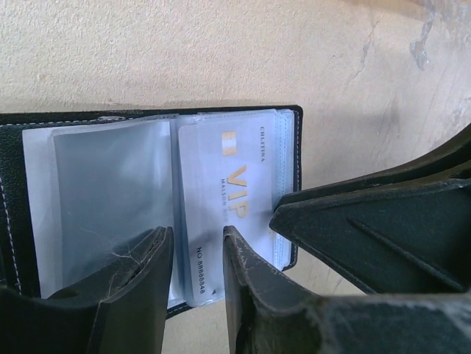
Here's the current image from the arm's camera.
**If you swept your gaze across the photo from one side edge to the other, which edge, right or left, should you start from to reach the card holder @ (3,128) as early as possible?**
Left.

**Does the card holder @ (3,128) appear somewhere other than left of the photo's centre?**
No.

